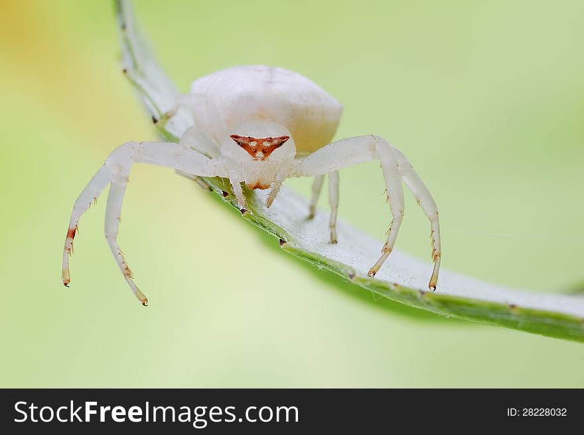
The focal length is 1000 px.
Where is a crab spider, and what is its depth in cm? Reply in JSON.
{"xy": [259, 153], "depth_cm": 4.9}
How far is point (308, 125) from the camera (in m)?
0.052
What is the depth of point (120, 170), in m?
0.049
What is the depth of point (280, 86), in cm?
5.1
